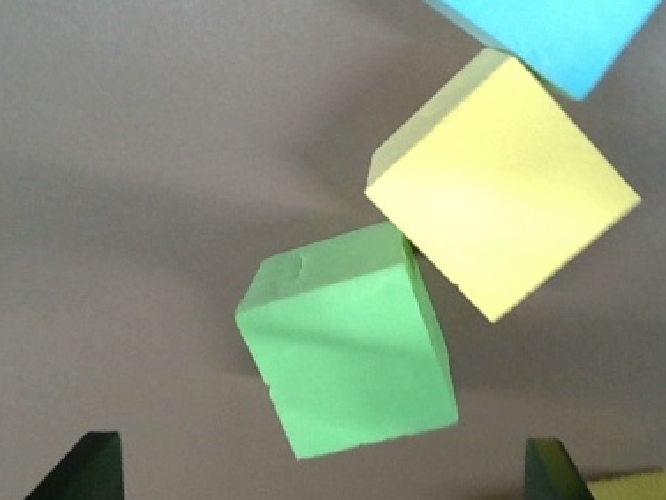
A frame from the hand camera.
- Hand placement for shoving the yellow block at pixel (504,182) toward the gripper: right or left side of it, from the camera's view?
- Right.
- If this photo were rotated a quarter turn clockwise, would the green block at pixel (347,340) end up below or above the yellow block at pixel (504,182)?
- Above.
